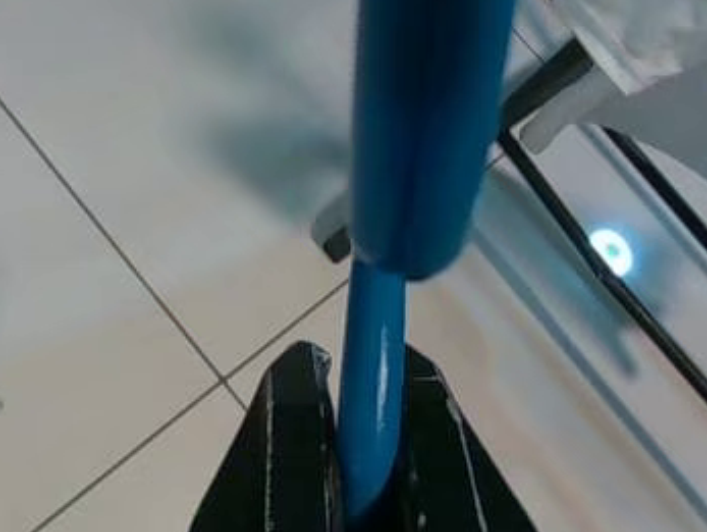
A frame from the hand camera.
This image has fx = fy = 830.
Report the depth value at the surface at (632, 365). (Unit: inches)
The surface at (632, 365) sits about 35.9 inches away.
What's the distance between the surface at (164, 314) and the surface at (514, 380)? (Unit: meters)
0.357 meters or so.
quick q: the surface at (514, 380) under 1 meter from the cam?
yes
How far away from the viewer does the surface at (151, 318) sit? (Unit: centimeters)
About 74.6 centimeters.
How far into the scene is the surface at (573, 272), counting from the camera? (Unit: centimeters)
Roughly 92.6 centimeters from the viewpoint.
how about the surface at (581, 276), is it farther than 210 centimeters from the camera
no
